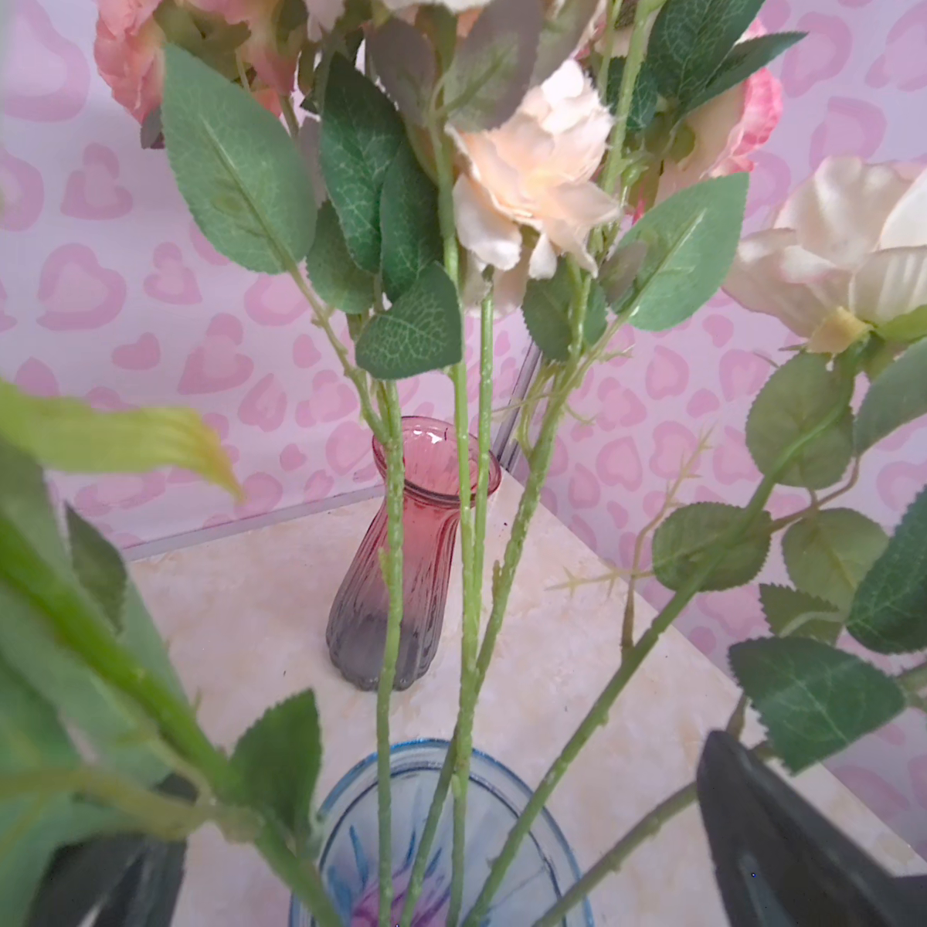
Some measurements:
If the green stem at <392, 429> tows the pink bloom at <130, 36> behind it, which way is the pair heading in the image, right or left?
Right.
Quick one, camera's view: which side of the pink bloom at <130, 36> is closer to the gripper, left or right?
Right.
Reading the image line by line, starting at the top like a page of text, which of the vase at <541, 874> or the green stem at <392, 429> comes later?
The vase.
If x increases rightward in the image, is the image x of the green stem at <392, 429> minus the image x of the vase at <541, 874> positive or negative?
Negative.
Using screen coordinates where y increases downward, is the dy needed to move a cursor from the vase at <541, 874> to the green stem at <392, 429> positive or negative?
Negative.
